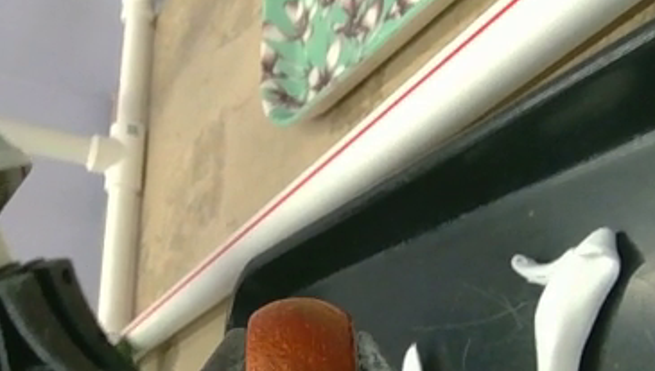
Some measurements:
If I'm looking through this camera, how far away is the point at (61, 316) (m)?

0.334 m.

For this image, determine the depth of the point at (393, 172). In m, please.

0.297 m.

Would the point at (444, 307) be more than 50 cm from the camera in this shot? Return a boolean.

False

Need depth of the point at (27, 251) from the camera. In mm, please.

890 mm.

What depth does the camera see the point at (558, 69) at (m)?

0.235 m.

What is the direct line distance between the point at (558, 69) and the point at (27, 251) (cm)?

78.4 cm.

